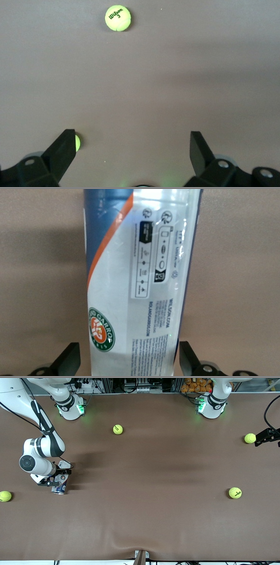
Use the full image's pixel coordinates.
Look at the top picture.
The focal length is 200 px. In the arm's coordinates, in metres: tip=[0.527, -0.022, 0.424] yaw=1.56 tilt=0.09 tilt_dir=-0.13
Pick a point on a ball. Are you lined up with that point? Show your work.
Ball: at (118, 18)
Where the gripper would land: (143, 63)
Error right in the image ≈ -0.059 m
Error up in the image ≈ 0.127 m
Image right, in the arm's axes = (cos(yaw), sin(yaw)) = (cos(1.56), sin(1.56)) = (0.011, 1.000)
Image up, in the arm's axes = (-sin(yaw), cos(yaw)) = (-1.000, 0.011)
Move = error right × image right + error up × image up = -0.059 × (0.011, 1.000) + 0.127 × (-1.000, 0.011) = (-0.128, -0.058) m
New position = tip + move = (0.527, -0.022) + (-0.128, -0.058) = (0.399, -0.080) m
Length of the move = √((-0.128)² + (-0.058)²) = 0.141 m
Lined up (within 0.02 m)? 0.141 ≥ 0.02, so no
